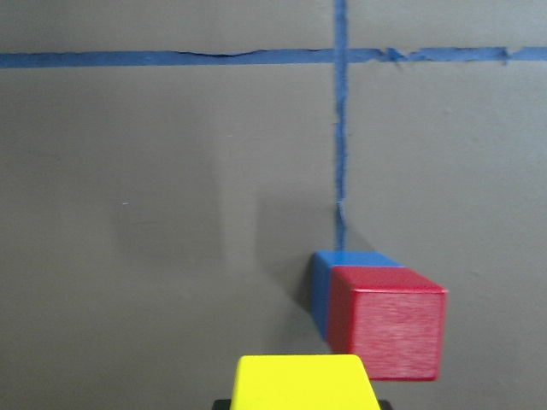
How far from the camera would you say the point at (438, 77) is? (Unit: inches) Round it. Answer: Around 12 inches
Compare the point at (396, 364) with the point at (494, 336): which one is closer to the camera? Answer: The point at (396, 364)
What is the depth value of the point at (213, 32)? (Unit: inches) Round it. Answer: Around 11 inches
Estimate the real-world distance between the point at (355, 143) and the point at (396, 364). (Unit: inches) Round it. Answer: Around 6 inches
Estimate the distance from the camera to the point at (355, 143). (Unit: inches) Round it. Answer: Around 12 inches
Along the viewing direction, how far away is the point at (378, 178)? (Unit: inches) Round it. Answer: Around 12 inches
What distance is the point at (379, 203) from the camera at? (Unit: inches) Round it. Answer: Around 12 inches
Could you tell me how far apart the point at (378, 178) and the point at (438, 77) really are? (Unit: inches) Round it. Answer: Around 3 inches
